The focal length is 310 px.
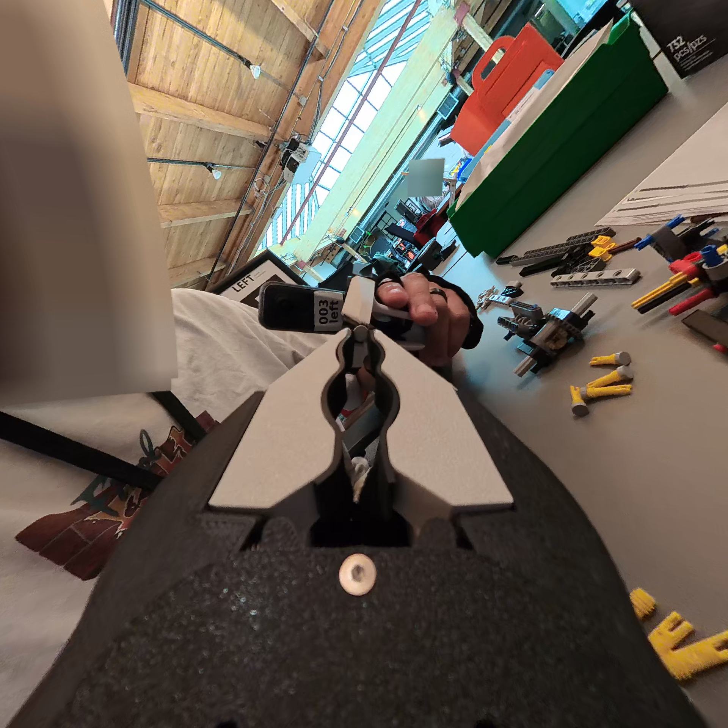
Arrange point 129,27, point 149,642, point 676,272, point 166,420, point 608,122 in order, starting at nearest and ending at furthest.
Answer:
1. point 149,642
2. point 676,272
3. point 166,420
4. point 608,122
5. point 129,27

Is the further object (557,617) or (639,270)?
(639,270)

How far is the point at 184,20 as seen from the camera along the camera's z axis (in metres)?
2.648

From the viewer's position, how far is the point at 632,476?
0.133 m

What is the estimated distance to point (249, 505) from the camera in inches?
2.52

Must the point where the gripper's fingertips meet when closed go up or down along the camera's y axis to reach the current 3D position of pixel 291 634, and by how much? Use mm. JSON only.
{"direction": "down", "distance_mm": 53}

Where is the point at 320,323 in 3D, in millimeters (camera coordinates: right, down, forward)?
(-43, -40, 304)

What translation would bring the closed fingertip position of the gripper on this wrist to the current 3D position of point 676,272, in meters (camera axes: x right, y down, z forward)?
(0.159, -0.031, 0.003)

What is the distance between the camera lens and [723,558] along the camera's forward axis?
9.7cm

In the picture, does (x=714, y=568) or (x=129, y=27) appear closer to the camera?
(x=714, y=568)

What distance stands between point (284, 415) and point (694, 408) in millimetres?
170

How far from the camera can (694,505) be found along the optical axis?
0.111m

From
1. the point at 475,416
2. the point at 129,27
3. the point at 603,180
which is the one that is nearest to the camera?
the point at 475,416

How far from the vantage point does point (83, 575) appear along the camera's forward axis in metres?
0.200

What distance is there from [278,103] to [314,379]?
224.81 inches

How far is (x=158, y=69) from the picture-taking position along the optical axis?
2754 millimetres

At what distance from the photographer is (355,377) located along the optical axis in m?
0.453

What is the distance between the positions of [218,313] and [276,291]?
164 millimetres

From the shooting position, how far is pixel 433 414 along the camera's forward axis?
0.284 feet

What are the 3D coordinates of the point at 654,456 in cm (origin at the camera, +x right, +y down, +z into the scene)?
(12.4, 4.0, 13.1)

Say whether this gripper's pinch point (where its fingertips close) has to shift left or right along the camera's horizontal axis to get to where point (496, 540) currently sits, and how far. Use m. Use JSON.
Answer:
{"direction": "right", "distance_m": 0.026}

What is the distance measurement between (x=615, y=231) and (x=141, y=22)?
3.884 metres

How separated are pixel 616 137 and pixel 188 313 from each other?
0.605 meters

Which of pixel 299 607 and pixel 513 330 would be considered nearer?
pixel 299 607

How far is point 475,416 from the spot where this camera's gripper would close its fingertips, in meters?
0.080

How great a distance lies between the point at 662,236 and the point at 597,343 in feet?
0.229

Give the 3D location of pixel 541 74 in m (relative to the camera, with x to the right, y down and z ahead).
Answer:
(0.621, -1.012, 1.068)
